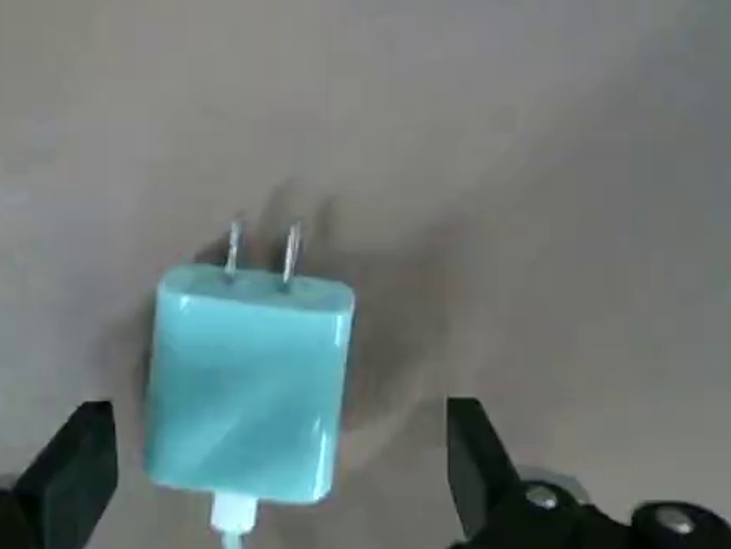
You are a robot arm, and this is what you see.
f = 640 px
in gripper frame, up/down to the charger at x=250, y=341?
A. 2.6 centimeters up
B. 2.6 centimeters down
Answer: A.
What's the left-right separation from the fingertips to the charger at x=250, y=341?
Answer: 0.6 centimeters to the left.
